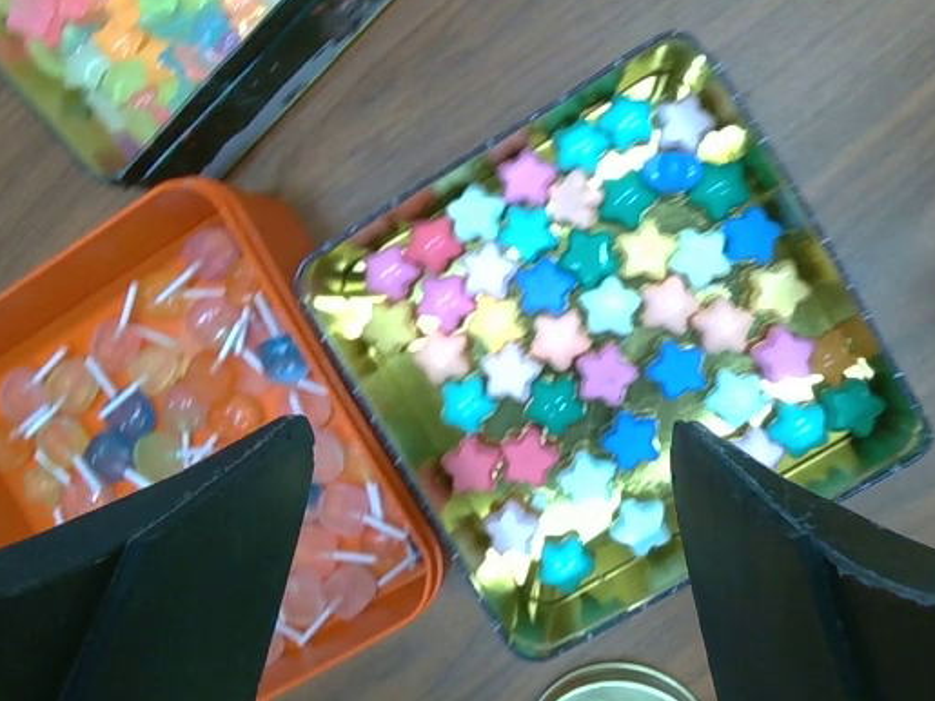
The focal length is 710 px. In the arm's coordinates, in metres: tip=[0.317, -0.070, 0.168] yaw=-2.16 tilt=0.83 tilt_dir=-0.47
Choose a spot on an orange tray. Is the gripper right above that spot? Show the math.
Orange tray: at (59, 300)
Spot straight below the gripper: (551, 369)
Gap right in the image ~ -0.212 m
Gap up in the image ~ 0.028 m
Image right, in the arm's axes = (cos(yaw), sin(yaw)) = (cos(-2.16), sin(-2.16)) = (-0.556, -0.831)
Image up, in the arm's axes = (-sin(yaw), cos(yaw)) = (0.831, -0.556)
Move = gap right * image right + gap up * image up = -0.212 * (-0.556, -0.831) + 0.028 * (0.831, -0.556) = (0.141, 0.161) m
Goal = tip + move = (0.317, -0.070) + (0.141, 0.161) = (0.458, 0.091) m
Length of the move = sqrt(0.141**2 + 0.161**2) = 0.214 m
Lined up (within 0.02 m)? 0.214 >= 0.02, so no
